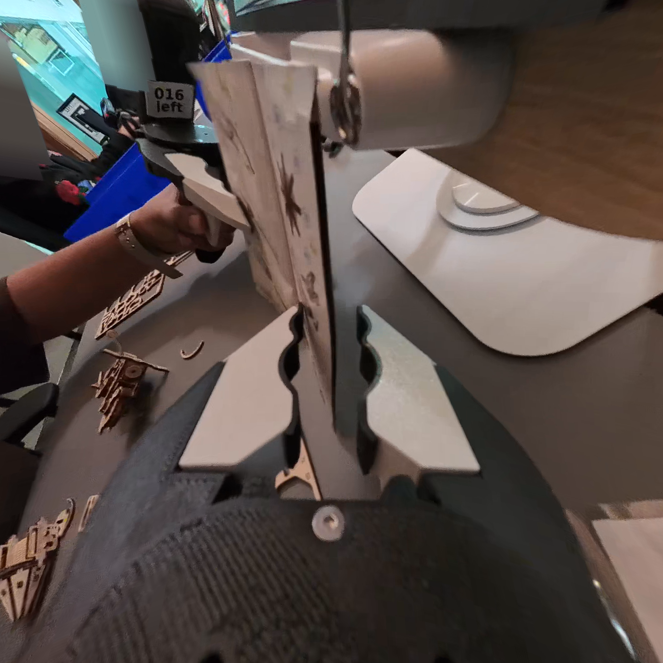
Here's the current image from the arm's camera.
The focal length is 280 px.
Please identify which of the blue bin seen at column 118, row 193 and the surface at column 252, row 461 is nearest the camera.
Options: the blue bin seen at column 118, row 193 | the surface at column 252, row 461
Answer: the surface at column 252, row 461
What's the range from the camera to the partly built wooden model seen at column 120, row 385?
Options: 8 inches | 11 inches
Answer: 11 inches
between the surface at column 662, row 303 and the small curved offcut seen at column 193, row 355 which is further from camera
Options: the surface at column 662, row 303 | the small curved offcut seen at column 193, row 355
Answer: the small curved offcut seen at column 193, row 355
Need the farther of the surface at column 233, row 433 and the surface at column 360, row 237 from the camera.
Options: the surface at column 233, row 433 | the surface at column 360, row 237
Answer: the surface at column 360, row 237
